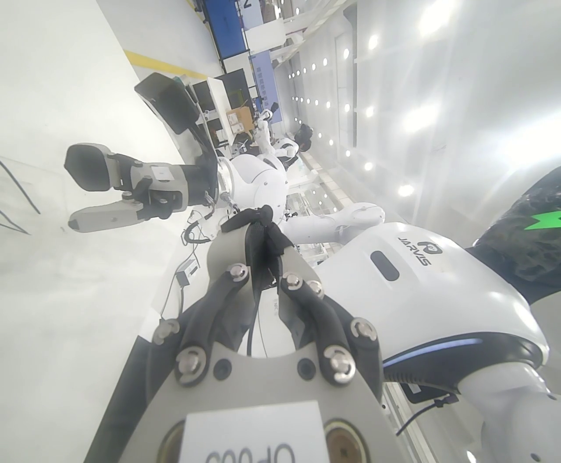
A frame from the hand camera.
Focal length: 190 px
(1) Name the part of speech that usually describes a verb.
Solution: An adverb is the part of speech that usually describes a verb.
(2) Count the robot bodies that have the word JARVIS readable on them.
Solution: There is one robot body with that word readable on it.
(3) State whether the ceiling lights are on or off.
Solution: Switched on
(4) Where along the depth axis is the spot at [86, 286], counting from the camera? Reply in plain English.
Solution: Roughly 0.31 m from the viewpoint.
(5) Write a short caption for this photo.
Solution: Wrist view of white robots in a bright hall
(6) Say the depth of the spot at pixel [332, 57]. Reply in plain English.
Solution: 5.31 m.
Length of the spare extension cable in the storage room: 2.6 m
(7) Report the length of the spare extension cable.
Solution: The spare extension cable is 2.6 m long.
